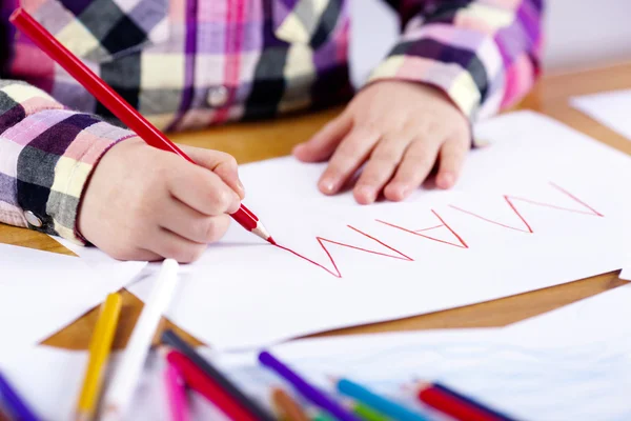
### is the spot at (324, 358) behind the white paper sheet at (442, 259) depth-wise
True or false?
False

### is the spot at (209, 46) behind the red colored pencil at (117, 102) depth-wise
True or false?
True

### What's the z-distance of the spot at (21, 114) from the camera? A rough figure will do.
52 centimeters, roughly.

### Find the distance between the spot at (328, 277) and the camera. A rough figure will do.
46 centimeters from the camera.

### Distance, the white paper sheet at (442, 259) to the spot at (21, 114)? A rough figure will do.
My estimate is 23 centimeters.

